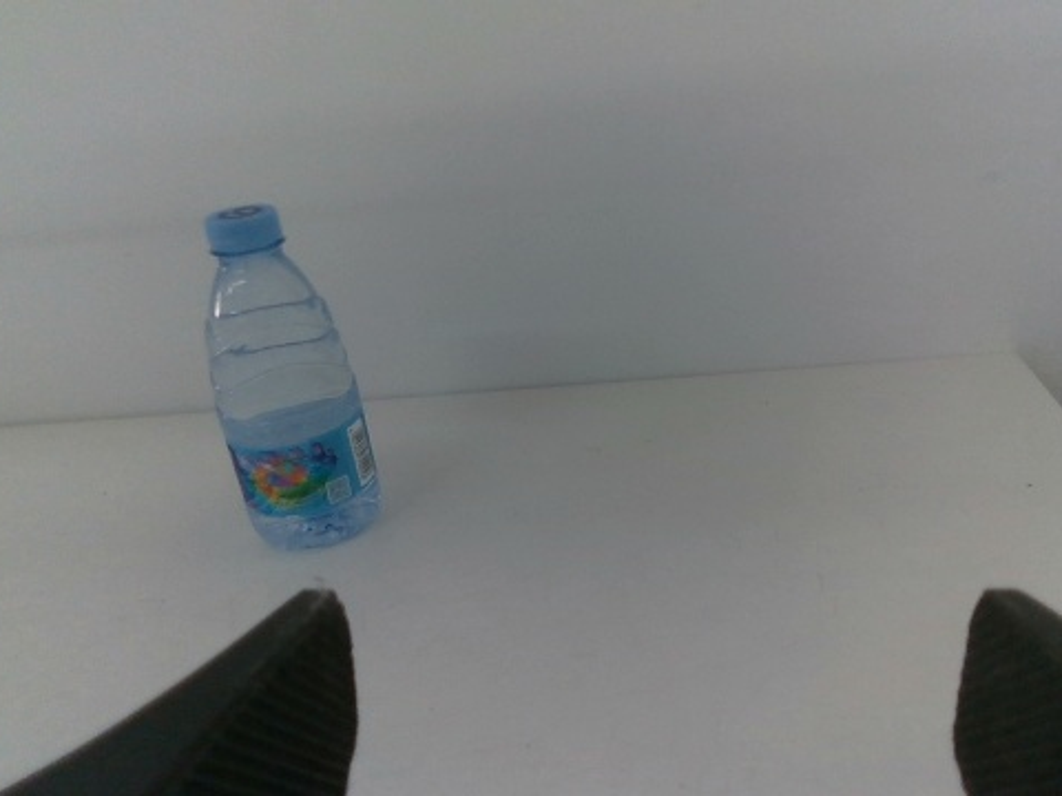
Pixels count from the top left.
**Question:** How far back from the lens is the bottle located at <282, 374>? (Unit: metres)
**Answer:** 0.473 metres

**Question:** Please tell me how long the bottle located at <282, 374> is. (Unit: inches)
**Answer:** 6.6 inches

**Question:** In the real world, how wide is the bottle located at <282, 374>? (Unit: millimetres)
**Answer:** 64 millimetres

